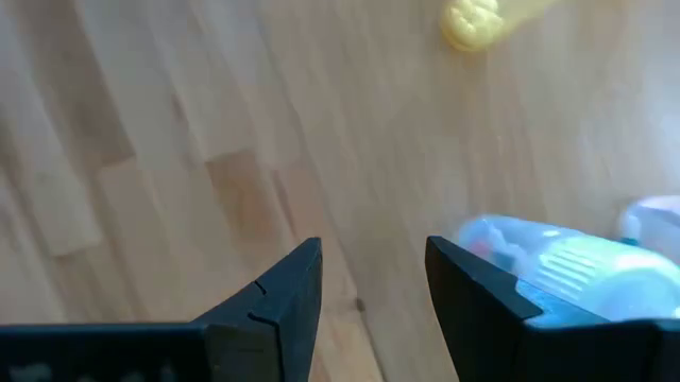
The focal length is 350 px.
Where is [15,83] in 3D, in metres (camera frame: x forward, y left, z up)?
(0.237, 0.230, 0.075)

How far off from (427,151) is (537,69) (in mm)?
117

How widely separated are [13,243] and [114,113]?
0.381 feet

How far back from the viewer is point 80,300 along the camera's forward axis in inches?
9.79

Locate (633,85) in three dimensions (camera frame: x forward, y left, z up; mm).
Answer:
(297, -251, 93)

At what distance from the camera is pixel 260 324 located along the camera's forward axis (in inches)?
2.21

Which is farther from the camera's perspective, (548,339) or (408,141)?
(408,141)

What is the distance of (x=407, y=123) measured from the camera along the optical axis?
27.4cm

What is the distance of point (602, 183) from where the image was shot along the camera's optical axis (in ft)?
0.981

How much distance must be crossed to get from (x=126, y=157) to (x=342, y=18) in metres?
0.191

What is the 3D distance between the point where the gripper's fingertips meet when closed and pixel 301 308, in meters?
0.042

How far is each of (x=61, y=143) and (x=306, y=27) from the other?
19.6cm

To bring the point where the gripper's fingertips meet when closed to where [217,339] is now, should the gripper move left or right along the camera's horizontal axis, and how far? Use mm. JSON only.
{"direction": "left", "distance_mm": 24}

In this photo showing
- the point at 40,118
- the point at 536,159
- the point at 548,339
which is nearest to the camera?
the point at 548,339

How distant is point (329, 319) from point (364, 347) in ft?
0.124

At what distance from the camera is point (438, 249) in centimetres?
9.5

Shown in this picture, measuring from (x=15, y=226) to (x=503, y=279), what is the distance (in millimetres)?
316

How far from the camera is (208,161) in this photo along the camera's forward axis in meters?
0.255

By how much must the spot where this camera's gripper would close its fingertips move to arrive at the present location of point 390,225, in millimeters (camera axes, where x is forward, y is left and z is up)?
(167, -25, -9)

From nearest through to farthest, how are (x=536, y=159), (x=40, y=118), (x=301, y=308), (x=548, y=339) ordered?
(x=548, y=339), (x=301, y=308), (x=40, y=118), (x=536, y=159)

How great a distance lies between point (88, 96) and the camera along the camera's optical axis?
0.243 meters

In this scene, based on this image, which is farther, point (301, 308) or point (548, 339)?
point (301, 308)

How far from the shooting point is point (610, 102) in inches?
11.64

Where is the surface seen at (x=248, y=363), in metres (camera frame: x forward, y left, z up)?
(0.045, 0.013, -0.023)

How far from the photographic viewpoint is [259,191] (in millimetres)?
262

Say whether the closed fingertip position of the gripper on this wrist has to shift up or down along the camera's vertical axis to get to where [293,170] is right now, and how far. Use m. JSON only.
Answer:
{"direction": "up", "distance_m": 0.035}

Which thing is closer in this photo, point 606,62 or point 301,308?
point 301,308
